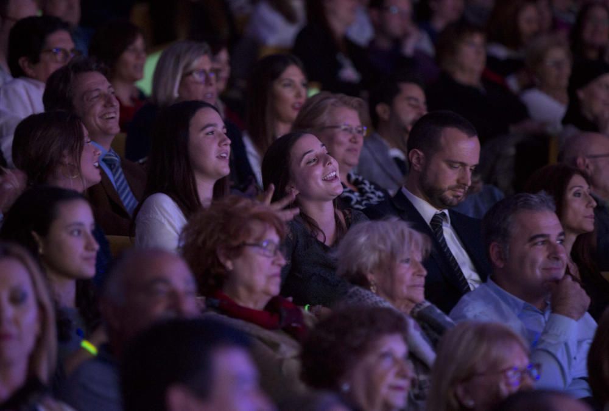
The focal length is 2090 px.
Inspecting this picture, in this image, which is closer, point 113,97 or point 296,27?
point 113,97

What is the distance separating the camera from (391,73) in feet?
36.7

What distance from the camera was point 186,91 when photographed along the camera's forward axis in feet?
31.0

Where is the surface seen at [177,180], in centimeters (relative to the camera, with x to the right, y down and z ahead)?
(-43, -9, 713)

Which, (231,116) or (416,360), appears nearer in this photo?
(416,360)

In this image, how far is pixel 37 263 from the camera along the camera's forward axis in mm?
4582

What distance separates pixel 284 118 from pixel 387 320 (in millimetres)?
5015

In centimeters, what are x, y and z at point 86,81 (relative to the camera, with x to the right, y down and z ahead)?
(-84, -48, 809)

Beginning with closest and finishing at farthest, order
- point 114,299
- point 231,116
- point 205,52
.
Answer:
1. point 114,299
2. point 205,52
3. point 231,116

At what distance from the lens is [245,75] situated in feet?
43.3

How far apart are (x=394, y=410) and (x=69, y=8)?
639 centimetres

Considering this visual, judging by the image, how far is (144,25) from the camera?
525 inches

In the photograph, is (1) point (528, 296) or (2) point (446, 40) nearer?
(1) point (528, 296)

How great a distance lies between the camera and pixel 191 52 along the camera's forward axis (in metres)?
9.57

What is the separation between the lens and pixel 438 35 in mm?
14281

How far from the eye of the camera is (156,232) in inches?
264

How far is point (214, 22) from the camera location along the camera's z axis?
534 inches

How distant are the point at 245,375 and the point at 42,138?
3070 mm

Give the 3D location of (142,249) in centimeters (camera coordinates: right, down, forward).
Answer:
(-36, 10, 464)

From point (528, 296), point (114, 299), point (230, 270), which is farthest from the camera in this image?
point (528, 296)

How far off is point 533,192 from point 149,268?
3.85 meters

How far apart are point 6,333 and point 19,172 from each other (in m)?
2.39

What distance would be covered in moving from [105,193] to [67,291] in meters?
2.48
